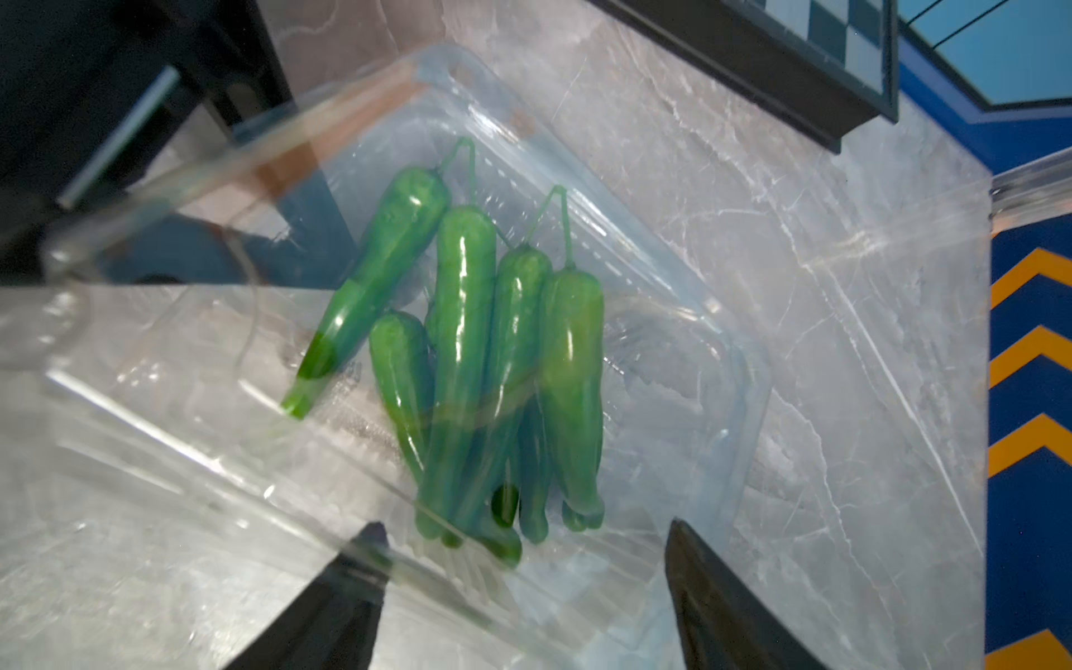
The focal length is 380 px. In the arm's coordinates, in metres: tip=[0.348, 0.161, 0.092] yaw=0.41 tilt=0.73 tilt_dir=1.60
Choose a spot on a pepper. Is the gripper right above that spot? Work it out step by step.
Pepper: at (415, 201)
Where the gripper would land: (470, 483)
Error right in the image ≈ -0.033 m
Error up in the image ≈ 0.098 m
Image right, in the arm's axes = (cos(yaw), sin(yaw)) = (cos(0.41), sin(0.41)) = (0.917, 0.399)
Image up, in the arm's axes = (-sin(yaw), cos(yaw)) = (-0.399, 0.917)
Move = error right × image right + error up × image up = -0.033 × (0.917, 0.399) + 0.098 × (-0.399, 0.917) = (-0.069, 0.077) m
Target = tip + move = (0.348, 0.161) + (-0.069, 0.077) = (0.279, 0.238) m
Distance to move = √((-0.069)² + 0.077²) = 0.103 m
Lined up (within 0.02 m)? 0.103 ≥ 0.02, so no
